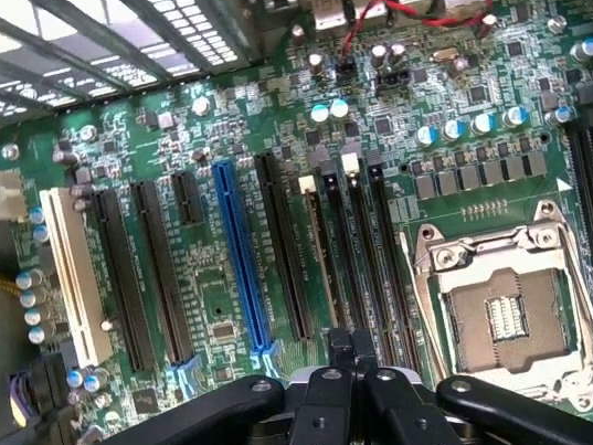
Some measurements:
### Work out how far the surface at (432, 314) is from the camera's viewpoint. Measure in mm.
203

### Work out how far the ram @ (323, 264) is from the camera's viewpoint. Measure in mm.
205

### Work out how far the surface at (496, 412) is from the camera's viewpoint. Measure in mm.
91

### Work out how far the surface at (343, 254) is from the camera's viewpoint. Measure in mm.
204

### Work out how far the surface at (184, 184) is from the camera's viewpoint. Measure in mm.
204

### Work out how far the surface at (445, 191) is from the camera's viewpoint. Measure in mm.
196

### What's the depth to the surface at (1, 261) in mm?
220

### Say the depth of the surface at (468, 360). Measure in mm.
202

